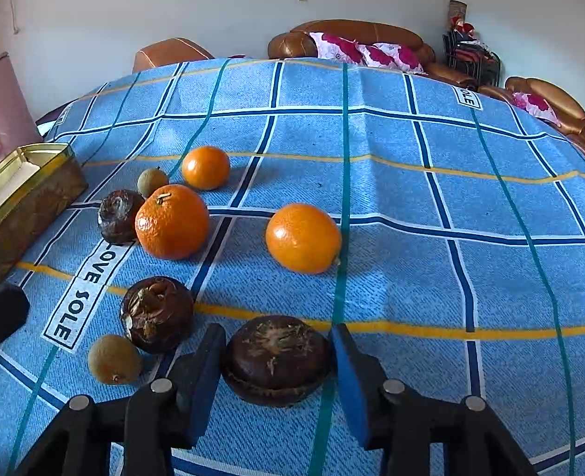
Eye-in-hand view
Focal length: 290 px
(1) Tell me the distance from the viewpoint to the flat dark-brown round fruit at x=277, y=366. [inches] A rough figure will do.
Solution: 4
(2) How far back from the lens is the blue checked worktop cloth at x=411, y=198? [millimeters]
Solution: 206
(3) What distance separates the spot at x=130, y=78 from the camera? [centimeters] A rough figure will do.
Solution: 35
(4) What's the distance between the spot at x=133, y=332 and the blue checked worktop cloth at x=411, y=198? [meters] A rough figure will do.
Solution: 0.20
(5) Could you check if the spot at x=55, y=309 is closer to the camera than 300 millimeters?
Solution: yep
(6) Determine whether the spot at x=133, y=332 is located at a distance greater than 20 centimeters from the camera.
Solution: nope
